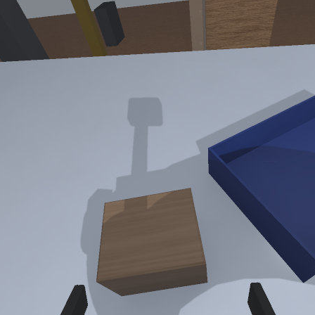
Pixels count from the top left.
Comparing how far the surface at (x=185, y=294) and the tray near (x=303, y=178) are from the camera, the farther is the tray near (x=303, y=178).
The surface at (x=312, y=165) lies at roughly 199 mm from the camera.
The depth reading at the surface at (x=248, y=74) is 334 mm.
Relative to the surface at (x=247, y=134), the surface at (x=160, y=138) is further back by 67 mm.
